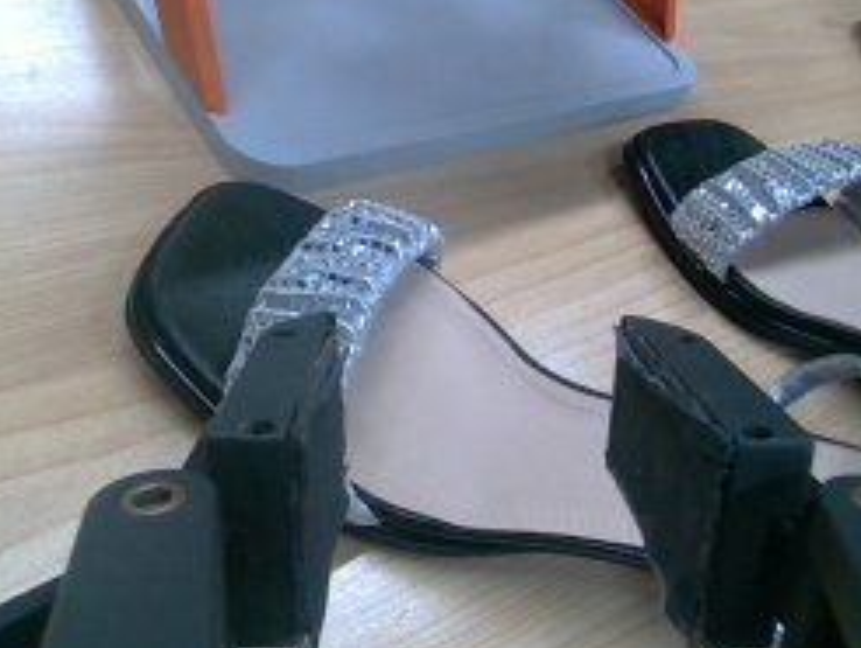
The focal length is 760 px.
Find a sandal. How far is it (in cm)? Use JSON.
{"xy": [477, 474], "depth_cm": 19.7}
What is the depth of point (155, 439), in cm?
19.8
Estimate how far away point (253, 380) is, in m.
0.09
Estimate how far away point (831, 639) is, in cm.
7.3
